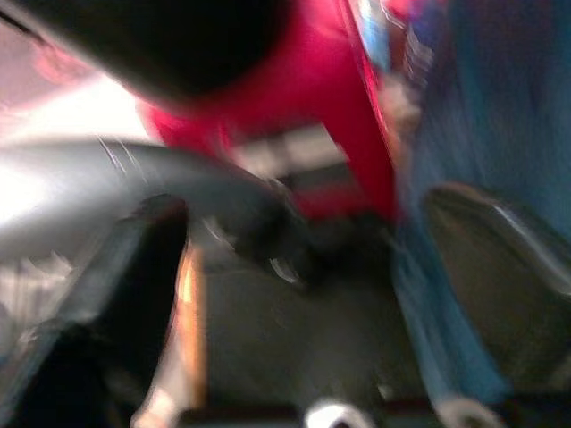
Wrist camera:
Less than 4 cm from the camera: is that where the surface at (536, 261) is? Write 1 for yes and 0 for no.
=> 0
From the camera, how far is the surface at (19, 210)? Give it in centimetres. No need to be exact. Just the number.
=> 24
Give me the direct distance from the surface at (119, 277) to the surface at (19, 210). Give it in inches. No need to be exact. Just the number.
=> 9
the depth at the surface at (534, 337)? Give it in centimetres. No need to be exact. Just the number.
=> 7
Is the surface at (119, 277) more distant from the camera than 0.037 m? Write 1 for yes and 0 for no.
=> 1
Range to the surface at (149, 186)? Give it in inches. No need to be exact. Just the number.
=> 10
